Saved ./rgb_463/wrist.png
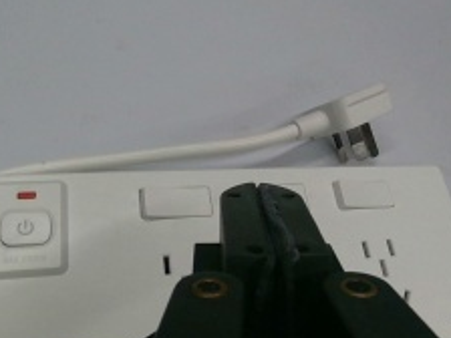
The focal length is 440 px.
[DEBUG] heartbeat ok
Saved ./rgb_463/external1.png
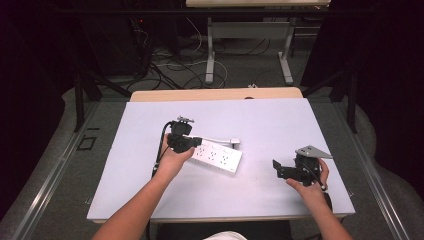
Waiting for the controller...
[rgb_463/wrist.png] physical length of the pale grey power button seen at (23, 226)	2cm.
